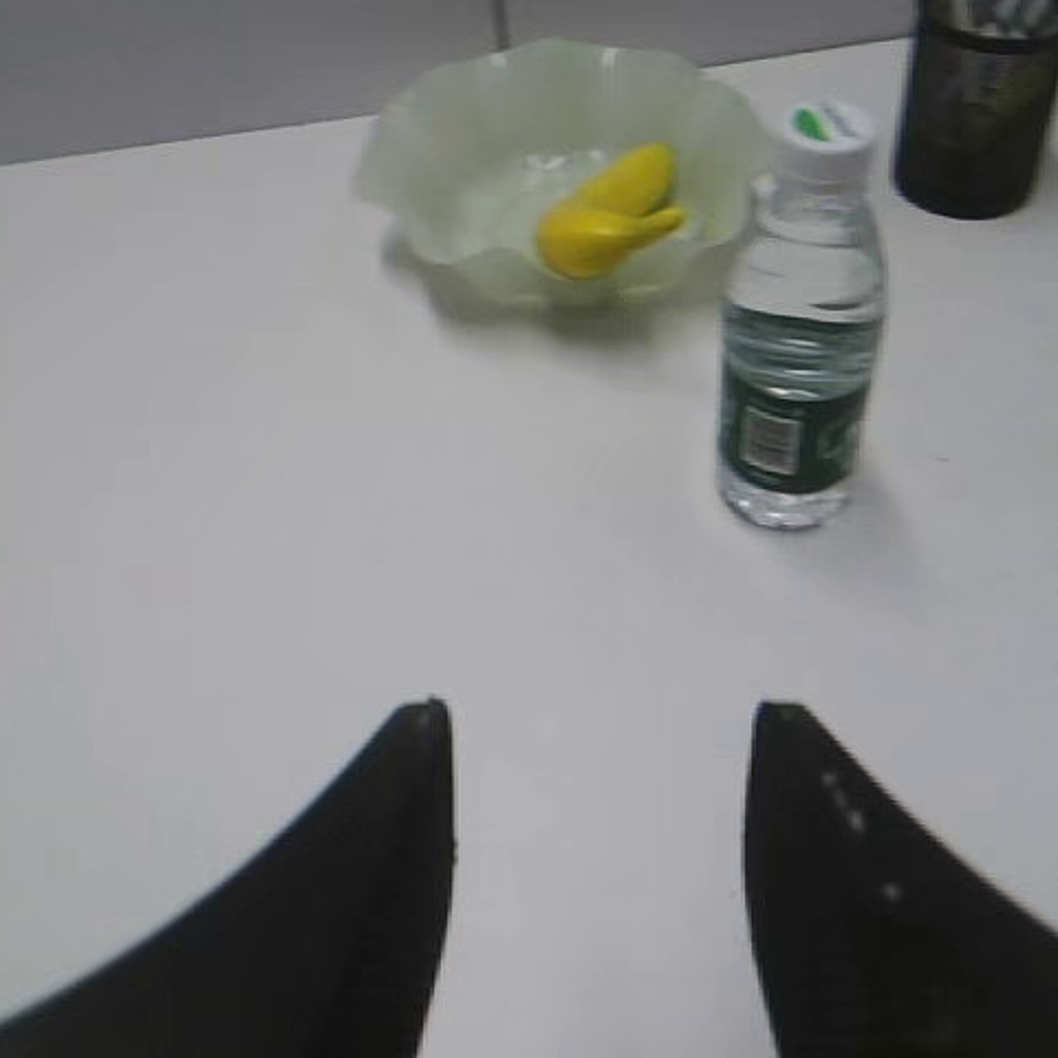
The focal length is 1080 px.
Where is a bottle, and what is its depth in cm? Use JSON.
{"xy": [799, 355], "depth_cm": 38.5}
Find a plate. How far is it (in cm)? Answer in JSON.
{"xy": [444, 155], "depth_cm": 61.0}
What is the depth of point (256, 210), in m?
0.626
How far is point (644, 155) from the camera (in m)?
0.596
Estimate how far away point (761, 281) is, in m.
0.375
